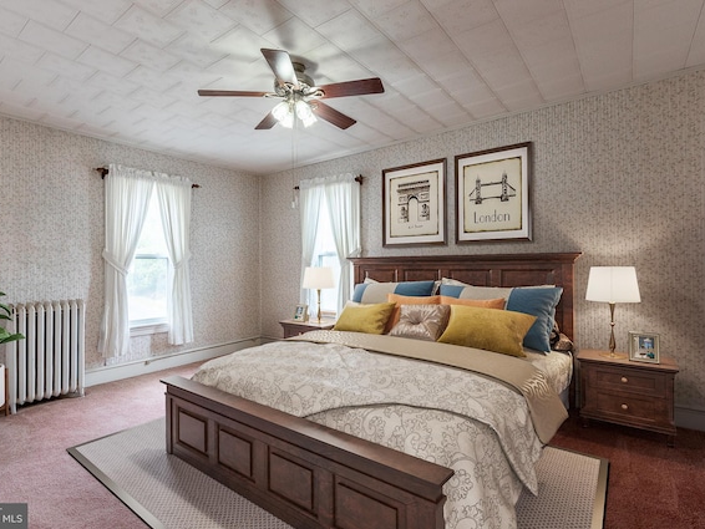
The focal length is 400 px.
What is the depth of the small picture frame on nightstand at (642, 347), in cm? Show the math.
Edge pixels: (628, 347), (659, 347)
Physical size ~ 22.9 cm
Apparent size = 659 - 628 = 31 px
Depth = focal length * physical size / apparent size = 400 * 22.9 / 31 = 295.5 cm
